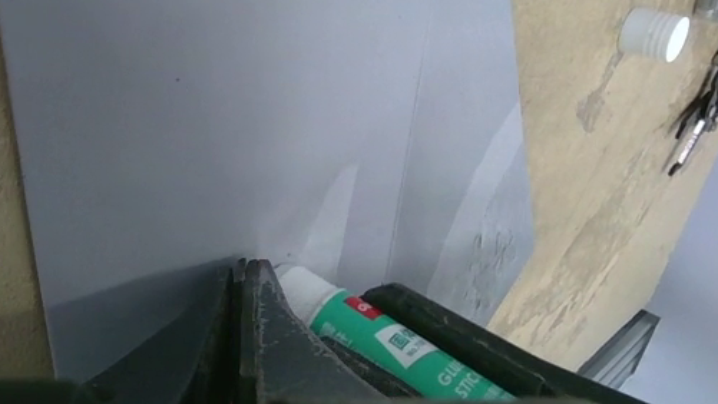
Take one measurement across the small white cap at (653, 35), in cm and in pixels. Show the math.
Physical size: about 1.9 cm
Edge pixels: (648, 56), (659, 11)
Apparent size = sqrt((659 - 648)^2 + (56 - 11)^2) = 46 px
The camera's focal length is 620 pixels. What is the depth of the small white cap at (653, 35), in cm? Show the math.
Depth = focal length * physical size / apparent size = 620 * 1.9 / 46 = 25.6 cm
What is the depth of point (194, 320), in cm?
10.5
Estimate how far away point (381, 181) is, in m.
0.176
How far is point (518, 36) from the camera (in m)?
0.206
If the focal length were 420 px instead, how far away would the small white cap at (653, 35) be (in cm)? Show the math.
Depth = focal length * physical size / apparent size = 420 * 1.9 / 46 = 17.3 cm
